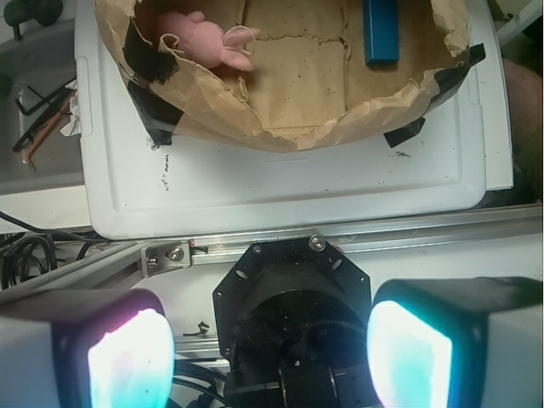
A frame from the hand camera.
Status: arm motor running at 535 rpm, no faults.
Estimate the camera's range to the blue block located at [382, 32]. Approximately 0.265 metres
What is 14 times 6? 84
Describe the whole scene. An open brown paper container with black tape on its edges sits on a white plastic surface, with a pink plush toy and a blue block inside. Below it are a metal rail, a black mount and two glowing gripper fingers. A grey bin with some tools and a bundle of black cables are on the left.
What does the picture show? A robot's glowing gripper fingers are near a white surface where an open brown paper container holds a pink plush toy and a blue block.
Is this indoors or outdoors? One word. Indoors
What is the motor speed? 535 rpm
